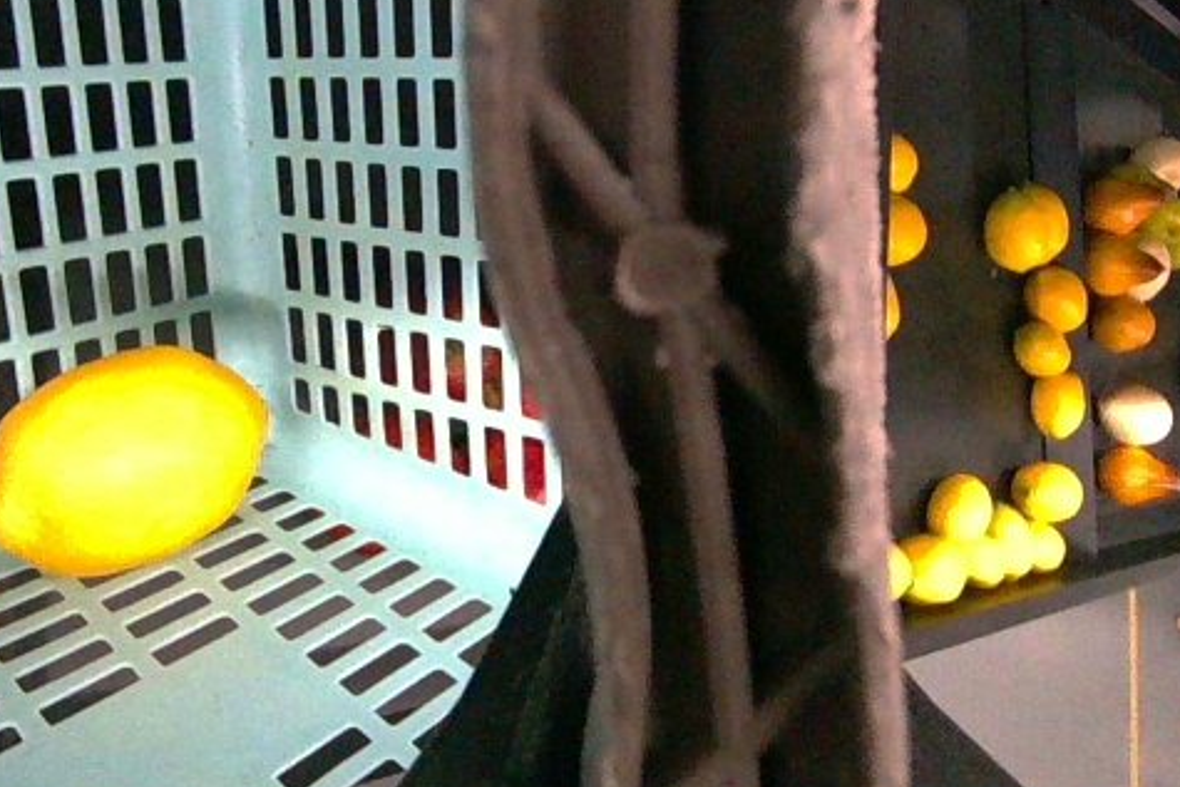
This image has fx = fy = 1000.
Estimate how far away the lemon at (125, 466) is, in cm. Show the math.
True size ≈ 6.1 cm
Endpoints: (90, 361), (156, 559)
Size in the image = sqrt((156 - 90)^2 + (559 - 361)^2) = 209 px
Distance from the camera = focal length * true size / size in the image = 1000 * 6.1 / 209 = 29.2 cm
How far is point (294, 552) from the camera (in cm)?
31.4
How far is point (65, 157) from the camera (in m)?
0.299
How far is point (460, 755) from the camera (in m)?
0.068
